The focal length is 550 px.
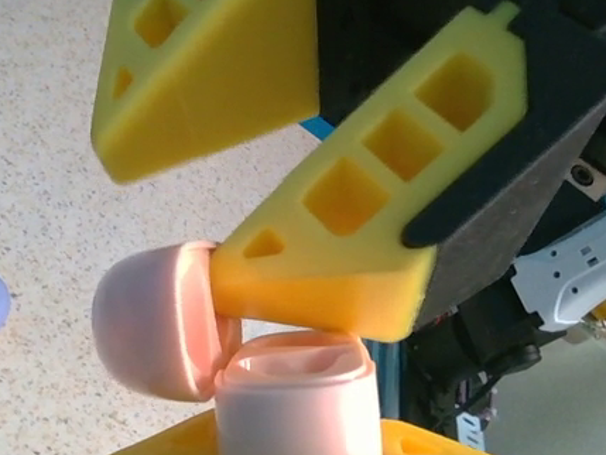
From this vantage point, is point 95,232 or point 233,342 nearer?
point 233,342

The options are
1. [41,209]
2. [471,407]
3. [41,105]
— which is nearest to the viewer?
[41,209]

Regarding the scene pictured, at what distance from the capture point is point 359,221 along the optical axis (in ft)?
0.284

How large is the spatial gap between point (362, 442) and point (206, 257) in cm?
3.8

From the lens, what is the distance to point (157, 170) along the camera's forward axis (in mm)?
119

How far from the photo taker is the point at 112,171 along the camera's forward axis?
0.110 metres

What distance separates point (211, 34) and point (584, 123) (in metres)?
0.067

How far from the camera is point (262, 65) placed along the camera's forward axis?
121 mm

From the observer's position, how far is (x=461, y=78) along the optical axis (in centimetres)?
8.4

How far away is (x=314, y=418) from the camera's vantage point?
59 millimetres

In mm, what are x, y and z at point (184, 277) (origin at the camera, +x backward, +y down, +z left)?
(-78, 7, 17)

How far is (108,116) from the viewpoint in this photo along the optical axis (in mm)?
104

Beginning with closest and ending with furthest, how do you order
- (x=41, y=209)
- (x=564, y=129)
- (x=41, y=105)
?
(x=564, y=129), (x=41, y=209), (x=41, y=105)

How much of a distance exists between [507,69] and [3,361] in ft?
1.103

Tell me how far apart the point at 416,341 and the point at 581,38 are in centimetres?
50.1

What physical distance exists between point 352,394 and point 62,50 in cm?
52.6

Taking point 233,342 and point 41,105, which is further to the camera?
point 41,105

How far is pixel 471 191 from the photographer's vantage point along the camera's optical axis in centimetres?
7.5

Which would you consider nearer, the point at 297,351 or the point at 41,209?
the point at 297,351

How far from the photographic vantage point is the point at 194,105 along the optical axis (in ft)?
0.374

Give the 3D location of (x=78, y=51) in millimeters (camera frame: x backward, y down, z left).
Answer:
(-512, -163, 208)

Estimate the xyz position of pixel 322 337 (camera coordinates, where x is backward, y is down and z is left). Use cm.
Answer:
(-8.2, 1.6, -0.3)
